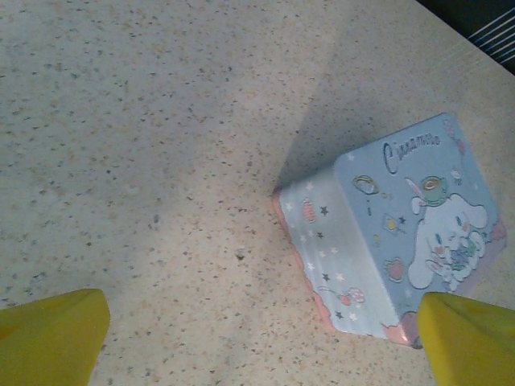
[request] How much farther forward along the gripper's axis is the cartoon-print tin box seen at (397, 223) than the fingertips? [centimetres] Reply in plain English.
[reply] 10.7 centimeters more.
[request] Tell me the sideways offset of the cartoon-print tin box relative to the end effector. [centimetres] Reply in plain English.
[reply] Maybe 8.9 centimeters to the right.
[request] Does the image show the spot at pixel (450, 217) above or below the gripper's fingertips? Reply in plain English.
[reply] In the image, the spot at pixel (450, 217) is above the gripper's fingertips.
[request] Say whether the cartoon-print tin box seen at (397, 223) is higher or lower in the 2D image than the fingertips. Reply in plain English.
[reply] In the 2D image, the cartoon-print tin box seen at (397, 223) appears higher than the fingertips.
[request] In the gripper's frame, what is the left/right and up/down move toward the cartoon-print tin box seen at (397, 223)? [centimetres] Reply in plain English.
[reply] It's 8.9 centimeters to the right and 3.8 centimeters down in the gripper's frame.
